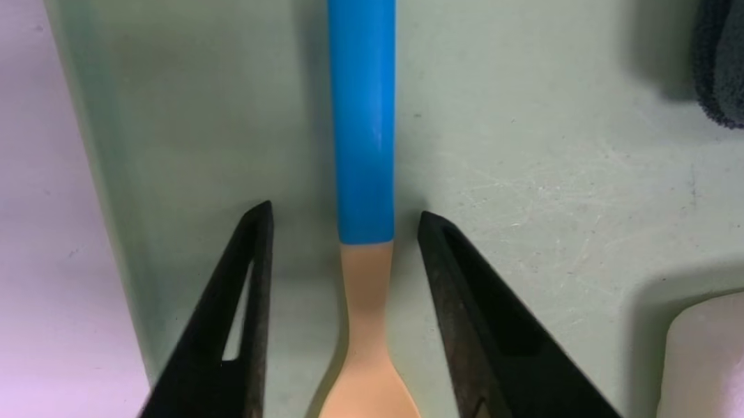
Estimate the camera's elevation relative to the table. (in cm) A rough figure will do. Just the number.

12

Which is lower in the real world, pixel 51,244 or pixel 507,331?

pixel 51,244

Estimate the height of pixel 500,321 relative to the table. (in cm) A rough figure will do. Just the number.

4

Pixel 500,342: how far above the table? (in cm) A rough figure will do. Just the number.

4

